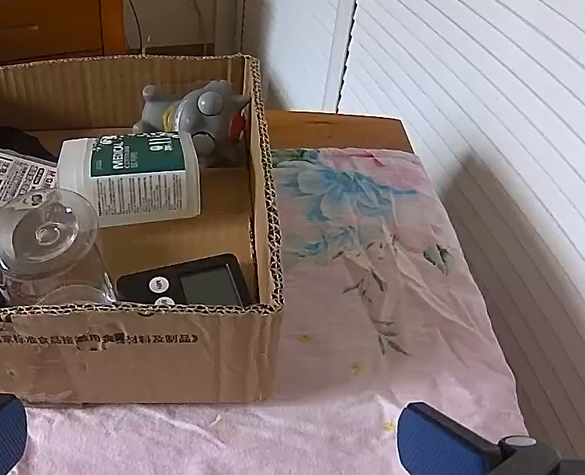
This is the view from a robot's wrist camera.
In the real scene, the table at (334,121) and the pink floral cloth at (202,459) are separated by 0.322 metres, point to point.
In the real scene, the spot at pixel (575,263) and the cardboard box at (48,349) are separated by 0.397 metres, point to point.
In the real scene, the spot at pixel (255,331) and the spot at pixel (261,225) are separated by 0.082 metres, point to point.
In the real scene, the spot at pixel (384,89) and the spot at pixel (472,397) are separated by 0.515 metres, point to point.
